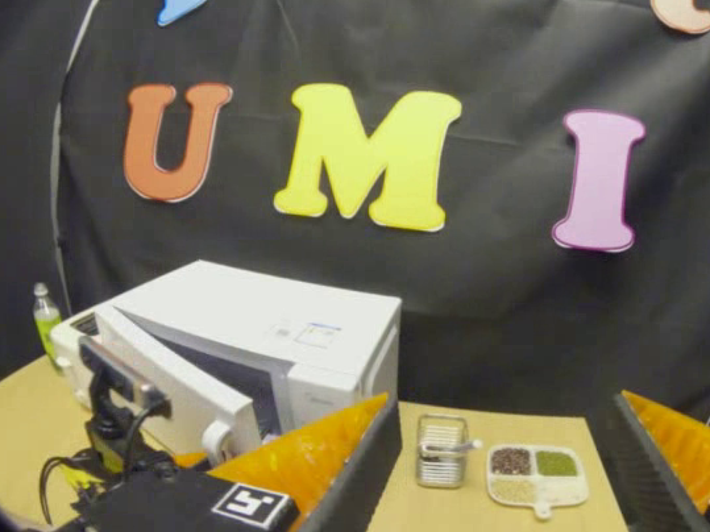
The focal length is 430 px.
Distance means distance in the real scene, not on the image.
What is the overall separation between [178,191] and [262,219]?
24.9 cm

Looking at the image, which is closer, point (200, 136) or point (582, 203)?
point (582, 203)

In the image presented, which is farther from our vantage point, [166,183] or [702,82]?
[166,183]

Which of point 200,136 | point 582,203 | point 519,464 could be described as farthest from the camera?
point 200,136

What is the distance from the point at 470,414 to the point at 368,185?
0.552 metres

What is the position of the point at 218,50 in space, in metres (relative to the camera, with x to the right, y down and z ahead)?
(-0.371, -0.543, 0.855)

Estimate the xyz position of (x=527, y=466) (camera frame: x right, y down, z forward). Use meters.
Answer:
(0.237, 0.362, 0.555)

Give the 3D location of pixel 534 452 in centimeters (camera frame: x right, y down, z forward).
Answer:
(26.2, 35.2, 58.7)

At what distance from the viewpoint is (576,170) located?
0.728 metres

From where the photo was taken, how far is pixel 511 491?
506 mm

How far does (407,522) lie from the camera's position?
484 mm

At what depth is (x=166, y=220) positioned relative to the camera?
974mm

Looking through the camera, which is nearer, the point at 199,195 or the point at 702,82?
the point at 702,82

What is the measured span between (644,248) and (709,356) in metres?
0.341

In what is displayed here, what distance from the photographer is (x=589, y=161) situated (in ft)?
2.341

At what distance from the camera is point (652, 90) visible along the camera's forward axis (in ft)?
2.089

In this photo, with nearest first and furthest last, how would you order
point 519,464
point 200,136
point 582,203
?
point 519,464 → point 582,203 → point 200,136

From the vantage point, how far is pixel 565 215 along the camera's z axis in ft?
2.460

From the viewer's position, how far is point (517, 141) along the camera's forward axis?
770mm

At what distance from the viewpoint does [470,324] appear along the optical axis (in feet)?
2.786

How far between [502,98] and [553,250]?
374 mm

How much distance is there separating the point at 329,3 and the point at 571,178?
2.274 feet

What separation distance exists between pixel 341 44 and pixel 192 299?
64.8cm
